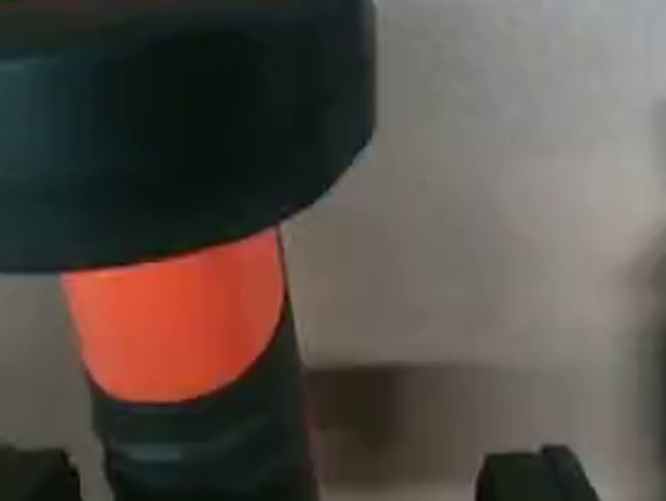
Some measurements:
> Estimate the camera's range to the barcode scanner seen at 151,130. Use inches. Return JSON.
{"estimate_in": 4.0}
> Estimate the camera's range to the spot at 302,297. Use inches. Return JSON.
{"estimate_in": 8.2}
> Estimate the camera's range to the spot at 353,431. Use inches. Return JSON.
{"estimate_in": 8.6}
